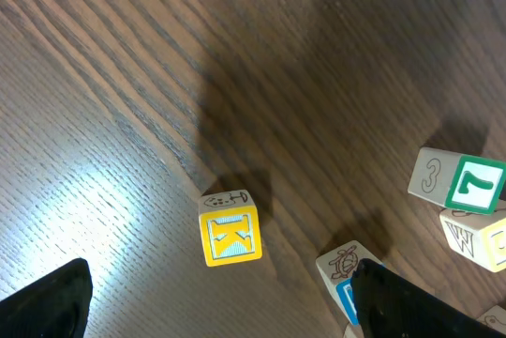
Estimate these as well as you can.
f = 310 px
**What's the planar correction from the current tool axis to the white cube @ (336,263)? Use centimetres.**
7.2 centimetres to the right, then 5.9 centimetres down.

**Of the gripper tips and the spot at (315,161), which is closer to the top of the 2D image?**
The spot at (315,161).

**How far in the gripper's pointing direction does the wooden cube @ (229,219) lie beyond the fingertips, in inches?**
2.2 inches.

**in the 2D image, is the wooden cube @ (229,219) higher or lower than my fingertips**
Higher.

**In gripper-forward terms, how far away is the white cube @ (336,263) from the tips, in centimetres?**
6.9 centimetres.

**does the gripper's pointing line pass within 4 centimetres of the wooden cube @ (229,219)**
Yes.

